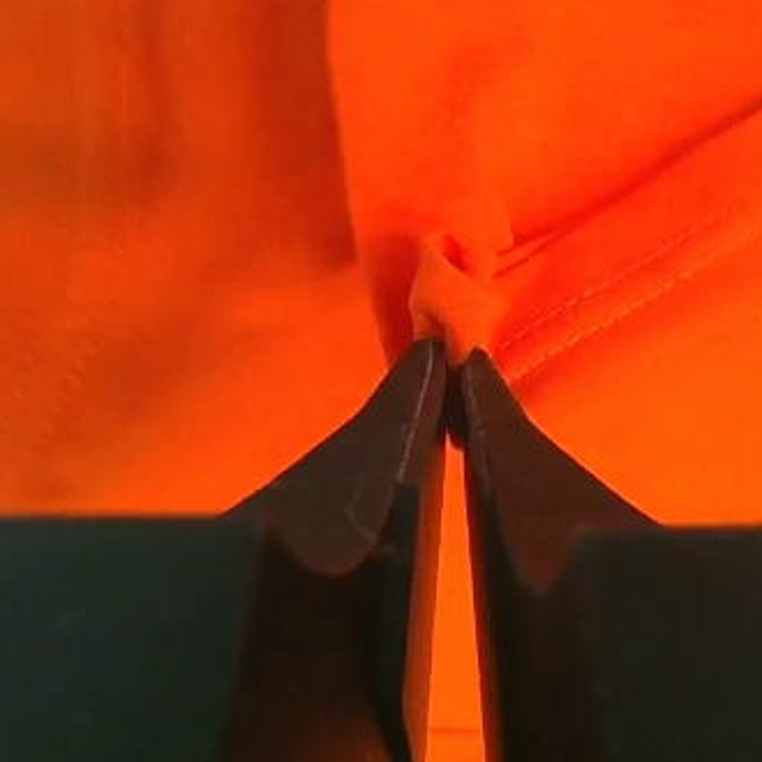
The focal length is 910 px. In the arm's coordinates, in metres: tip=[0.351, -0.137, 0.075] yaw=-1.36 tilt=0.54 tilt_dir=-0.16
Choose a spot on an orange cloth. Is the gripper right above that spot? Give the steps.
Orange cloth: at (728, 58)
Spot straight below the gripper: (424, 314)
Offset right in the image ≈ 0.074 m
Offset up in the image ≈ 0.040 m
Image right, in the arm's axes = (cos(yaw), sin(yaw)) = (cos(-1.36), sin(-1.36)) = (0.209, -0.978)
Image up, in the arm's axes = (-sin(yaw), cos(yaw)) = (0.978, 0.209)
Move = offset right × image right + offset up × image up = 0.074 × (0.209, -0.978) + 0.040 × (0.978, 0.209) = (0.055, -0.064) m
Target = tip + move = (0.351, -0.137) + (0.055, -0.064) = (0.406, -0.201) m
Length of the move = √(0.055² + (-0.064)²) = 0.084 m
Lined up (within 0.02 m)? 0.084 ≥ 0.02, so no
